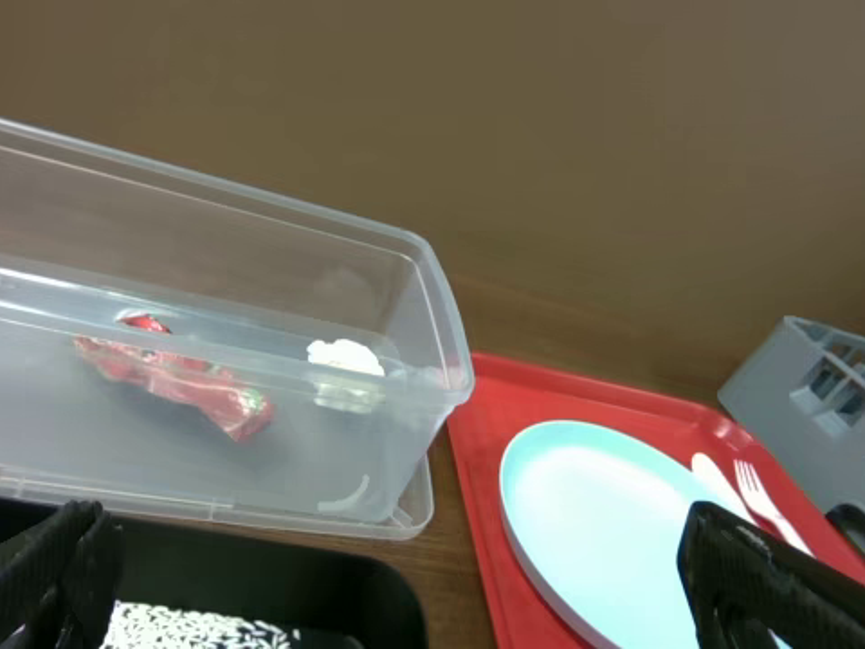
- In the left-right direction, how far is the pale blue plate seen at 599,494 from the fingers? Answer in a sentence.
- With respect to the gripper tips, the lateral displacement of the pale blue plate seen at 599,494 is 13.2 cm right.
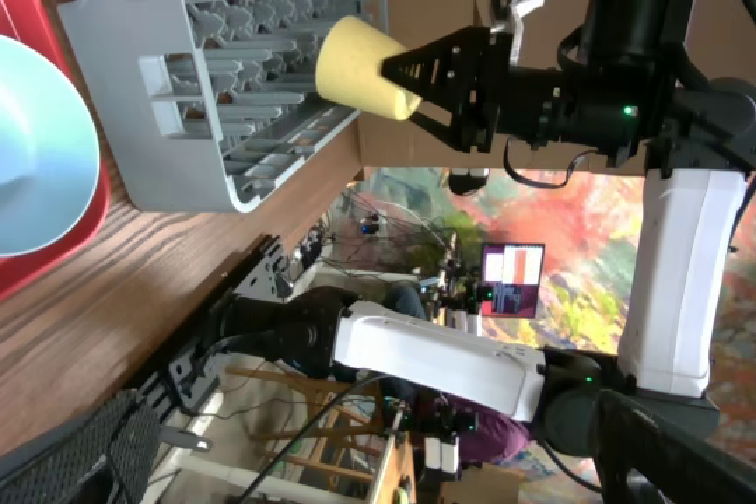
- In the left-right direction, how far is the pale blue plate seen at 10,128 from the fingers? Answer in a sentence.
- With respect to the gripper tips, the lateral displacement of the pale blue plate seen at 10,128 is 23.1 cm left.
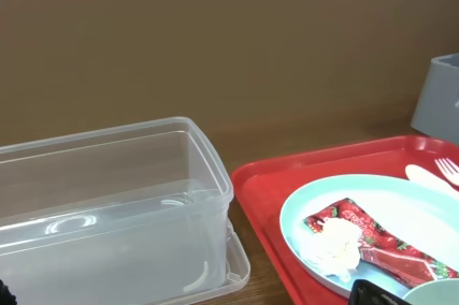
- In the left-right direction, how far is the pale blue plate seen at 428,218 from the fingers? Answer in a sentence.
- With respect to the gripper tips, the lateral displacement of the pale blue plate seen at 428,218 is 25.0 cm right.
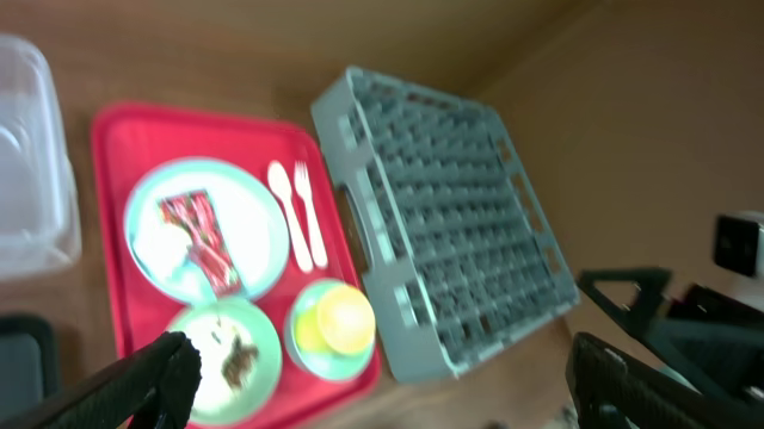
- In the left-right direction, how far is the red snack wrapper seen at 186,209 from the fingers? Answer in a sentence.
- With respect to the gripper tips, the lateral displacement of the red snack wrapper seen at 186,209 is 22.8 cm left.
